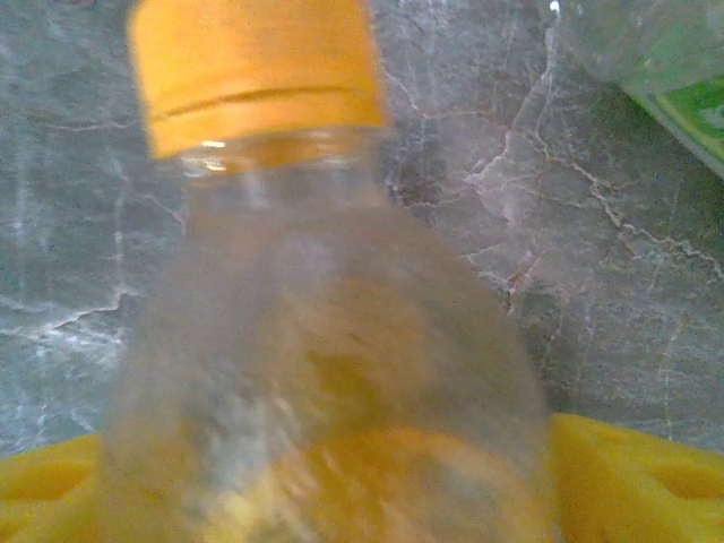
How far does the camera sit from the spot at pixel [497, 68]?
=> 3.4 inches
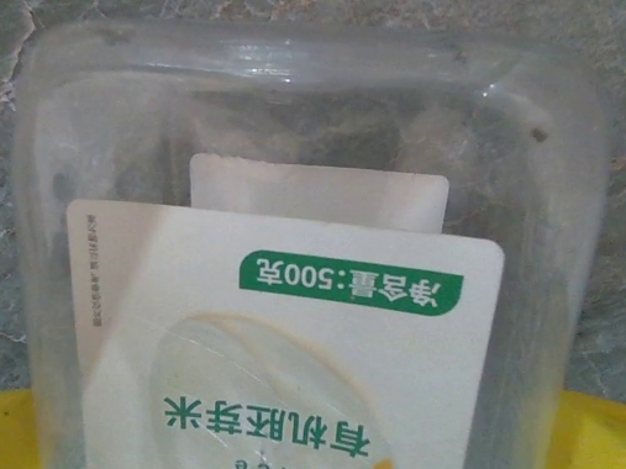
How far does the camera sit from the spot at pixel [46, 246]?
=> 5.1 inches
